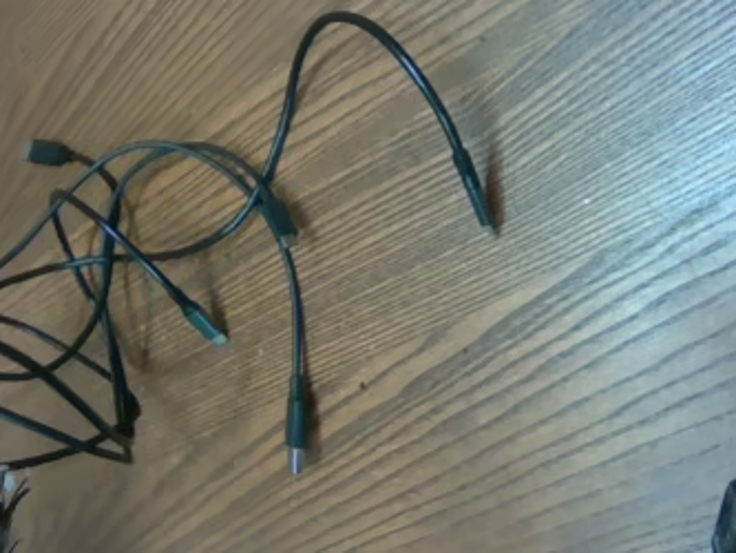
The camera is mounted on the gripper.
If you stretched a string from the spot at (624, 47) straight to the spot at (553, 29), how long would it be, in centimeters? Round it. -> Close to 3 centimeters.
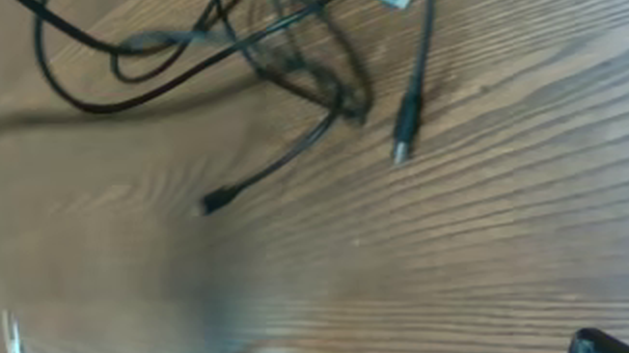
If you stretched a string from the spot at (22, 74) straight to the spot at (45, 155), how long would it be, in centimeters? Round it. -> Close to 11 centimeters.
